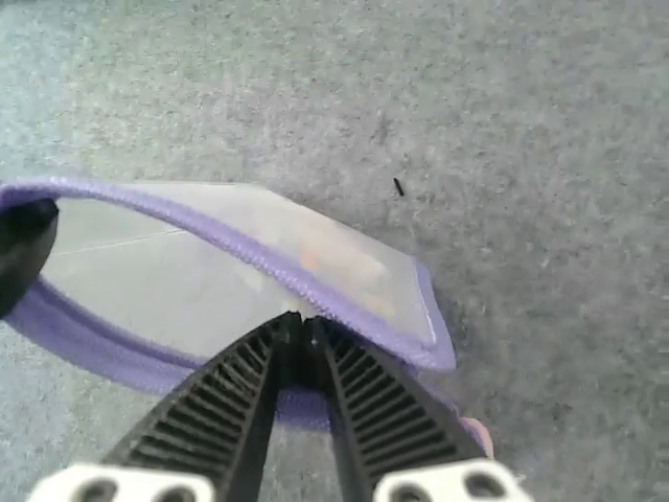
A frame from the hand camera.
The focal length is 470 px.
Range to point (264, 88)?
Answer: 40.3 centimetres
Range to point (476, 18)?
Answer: 36.3 centimetres
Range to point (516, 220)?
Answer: 30.4 centimetres
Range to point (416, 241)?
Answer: 32.0 centimetres
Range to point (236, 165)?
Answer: 38.5 centimetres
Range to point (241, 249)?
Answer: 13.4 centimetres
